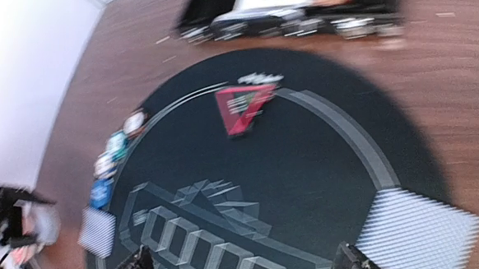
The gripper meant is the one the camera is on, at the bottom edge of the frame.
[request] How far away along the pointing direction is the red triangle marker from the gripper fingertips?
A. 21.6 cm B. 11.1 cm C. 42.2 cm
[reply] A
[request] If I wanted my jaws lined up with the red triangle marker, how far would I slide sideways?
[reply] left by 0.4 cm
